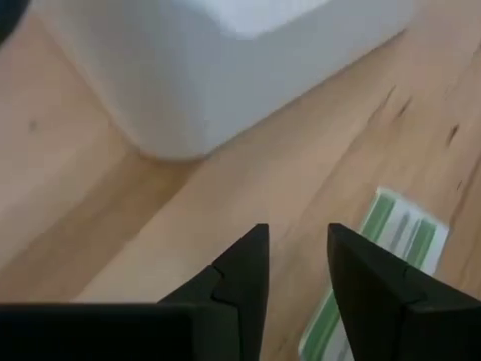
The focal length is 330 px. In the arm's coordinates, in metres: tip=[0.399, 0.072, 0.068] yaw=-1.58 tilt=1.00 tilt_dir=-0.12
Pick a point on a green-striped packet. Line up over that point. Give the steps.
Green-striped packet: at (399, 226)
Where the gripper would land: (288, 264)
Offset right in the picture ≈ 0.048 m
Offset up in the picture ≈ 0.018 m
Picture right, in the arm's axes = (cos(yaw), sin(yaw)) = (cos(-1.58), sin(-1.58)) = (-0.009, -1.000)
Picture up, in the arm's axes = (-sin(yaw), cos(yaw)) = (1.000, -0.009)
Move = offset right · picture right + offset up · picture up = 0.048 · (-0.009, -1.000) + 0.018 · (1.000, -0.009) = (0.018, -0.048) m
Target = tip + move = (0.399, 0.072) + (0.018, -0.048) = (0.417, 0.024) m
Distance to move = √(0.018² + (-0.048)²) = 0.051 m
Lined up before moving (within 0.02 m)? 0.051 ≥ 0.02, so no
